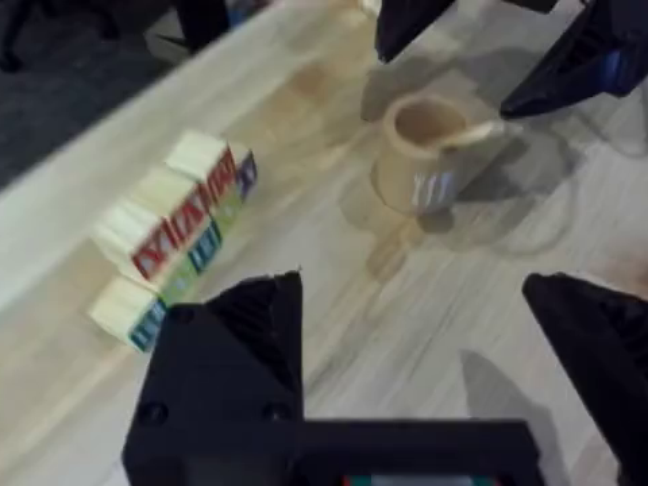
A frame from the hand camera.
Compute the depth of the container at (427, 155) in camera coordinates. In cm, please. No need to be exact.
approx. 30 cm

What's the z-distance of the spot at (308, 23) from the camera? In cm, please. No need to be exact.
approx. 47 cm

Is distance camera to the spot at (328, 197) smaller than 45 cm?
yep

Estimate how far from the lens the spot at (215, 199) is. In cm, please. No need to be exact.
approx. 31 cm

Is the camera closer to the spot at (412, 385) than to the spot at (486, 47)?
yep

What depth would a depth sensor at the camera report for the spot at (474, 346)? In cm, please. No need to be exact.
approx. 30 cm

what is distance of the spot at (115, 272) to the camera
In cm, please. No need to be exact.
approx. 33 cm

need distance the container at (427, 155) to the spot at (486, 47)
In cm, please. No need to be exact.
approx. 21 cm

